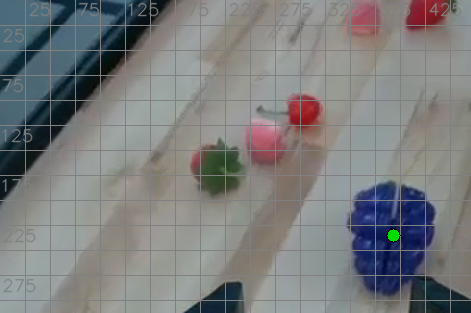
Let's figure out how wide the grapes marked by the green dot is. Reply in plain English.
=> The grapes marked by the green dot is approximately 0.046 meters in width.
